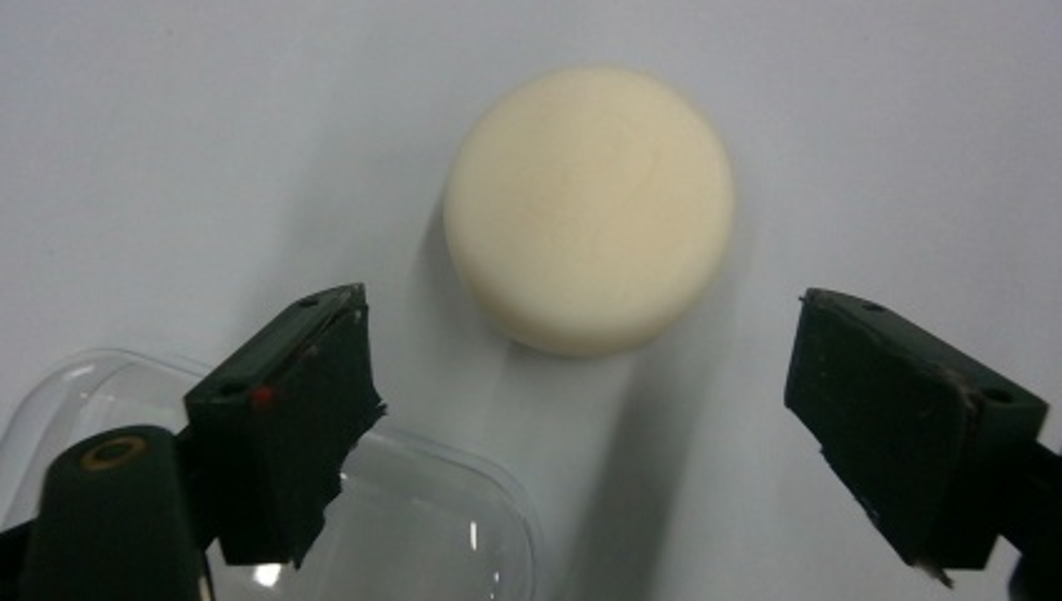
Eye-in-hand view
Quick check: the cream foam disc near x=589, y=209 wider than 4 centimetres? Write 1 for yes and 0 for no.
1
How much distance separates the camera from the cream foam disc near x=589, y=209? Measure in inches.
4.5 inches
